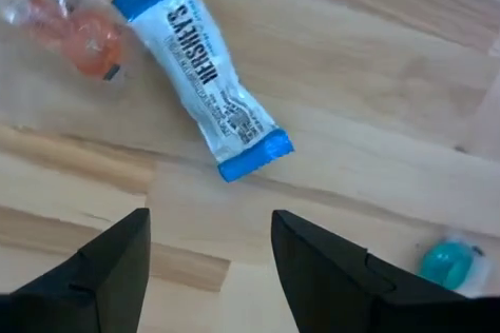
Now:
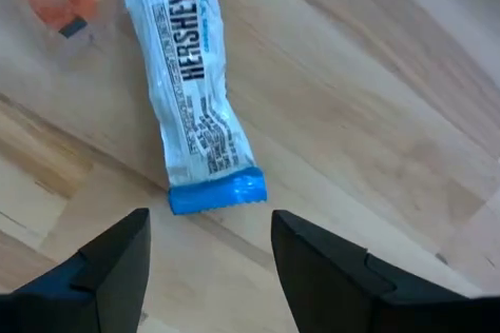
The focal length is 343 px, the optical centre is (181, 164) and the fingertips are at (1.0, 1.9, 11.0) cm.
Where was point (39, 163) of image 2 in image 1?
[116, 175]
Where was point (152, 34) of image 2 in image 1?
[170, 59]
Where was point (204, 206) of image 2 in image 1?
[247, 169]
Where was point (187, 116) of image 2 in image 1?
[215, 110]
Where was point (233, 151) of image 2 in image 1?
[257, 122]
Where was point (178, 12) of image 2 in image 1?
[184, 36]
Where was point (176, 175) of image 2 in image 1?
[221, 154]
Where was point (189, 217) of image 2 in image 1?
[239, 180]
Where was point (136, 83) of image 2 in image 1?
[169, 96]
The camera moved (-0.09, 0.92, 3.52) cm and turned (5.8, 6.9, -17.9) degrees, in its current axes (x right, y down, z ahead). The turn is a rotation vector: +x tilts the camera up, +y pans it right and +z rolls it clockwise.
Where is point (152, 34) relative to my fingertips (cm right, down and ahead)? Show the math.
In image 1: (170, 59)
Lens distortion: small
Corrected for the turn = (170, 59) rotated by (-5.8, -6.9, 17.9) degrees = (157, 90)
Parallax in y = 90 - 34 = 56 px
Pixels from centre = 90 - 164 = -74 px
Depth = (focal length * move down - pixels from centre * move ahead) / parallax = (343 * 0.92 - (-74) * 3.52) / 56 = (315.56 - (-260.48)) / 56 = 576.04 / 56 = 10.3 cm
Right of the camera = (x - centre x) * depth / focal length = (152 - 181) * 10.3 / 343 = -0.9 cm
Down from the camera = (y - centre y) * depth / focal length = (34 - 164) * 10.3 / 343 = -3.9 cm
Offset = (right, down, depth) - fingertips = (-0.9, -3.9, 10.3) - (1.0, 1.9, 11.0) = (-1.9, -5.8, -0.7) cm
Between the fingers? no
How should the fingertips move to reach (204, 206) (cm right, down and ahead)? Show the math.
In image 1: (247, 169)
Lens distortion: small
Corrected for the turn = (247, 169) rotated by (-5.8, -6.9, 17.9) degrees = (196, 217)
Parallax in y = 217 - 206 = 11 px
Pixels from centre = 217 - 164 = 53 px
Depth = (focal length * move down - pixels from centre * move ahead) / parallax = (343 * 0.92 - 53 * 3.52) / 11 = (315.56 - 186.56) / 11 = 129 / 11 = 11.7 cm
Right of the camera = (x - centre x) * depth / focal length = (204 - 181) * 11.7 / 343 = 0.8 cm
Down from the camera = (y - centre y) * depth / focal length = (206 - 164) * 11.7 / 343 = 1.4 cm
Offset = (right, down, depth) - fingertips = (0.8, 1.4, 11.7) - (1.0, 1.9, 11.0) = (-0.2, -0.5, 0.7) cm
Between the fingers? maybe
